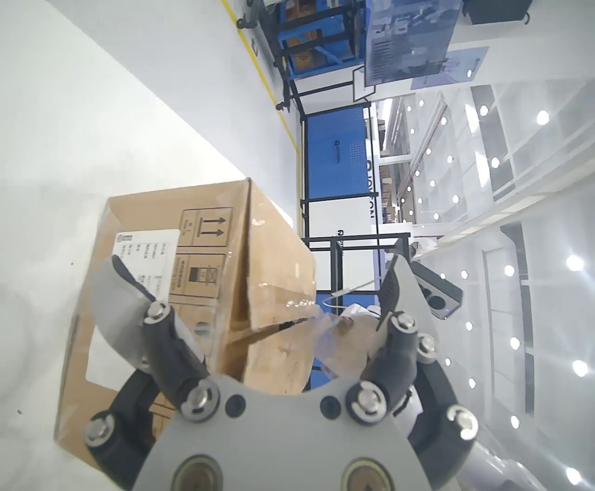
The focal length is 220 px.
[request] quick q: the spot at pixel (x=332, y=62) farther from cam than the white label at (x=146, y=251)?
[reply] yes
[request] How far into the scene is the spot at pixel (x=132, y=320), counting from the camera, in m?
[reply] About 0.073 m from the camera.
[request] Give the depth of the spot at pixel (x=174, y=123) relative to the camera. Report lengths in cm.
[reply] The depth is 31.5 cm.
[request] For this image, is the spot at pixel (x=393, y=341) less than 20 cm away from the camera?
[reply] yes
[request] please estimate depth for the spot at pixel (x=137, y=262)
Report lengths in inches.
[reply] The depth is 7.5 in.
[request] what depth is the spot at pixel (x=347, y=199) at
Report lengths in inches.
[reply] It's about 130.0 in away.
